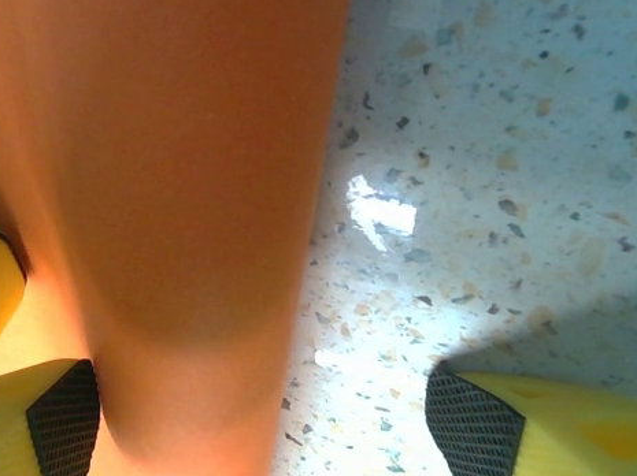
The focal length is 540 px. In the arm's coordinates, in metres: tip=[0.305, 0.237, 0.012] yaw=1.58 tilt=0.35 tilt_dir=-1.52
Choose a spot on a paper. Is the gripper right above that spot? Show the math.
Paper: at (141, 126)
Going straight down, the gripper lands at: (277, 378)
Gap right in the image ≈ -0.017 m
Gap up in the image ≈ 0.048 m
Image right, in the arm's axes = (cos(yaw), sin(yaw)) = (cos(1.58), sin(1.58)) = (-0.009, 1.000)
Image up, in the arm's axes = (-sin(yaw), cos(yaw)) = (-1.000, -0.009)
Move = gap right * image right + gap up * image up = -0.017 * (-0.009, 1.000) + 0.048 * (-1.000, -0.009) = (-0.048, -0.017) m
Goal = tip + move = (0.305, 0.237) + (-0.048, -0.017) = (0.257, 0.220) m
Distance to move = sqrt((-0.048)^2 + (-0.017)^2) = 0.051 m
Lined up (within 0.02 m)? 0.051 >= 0.02, so no
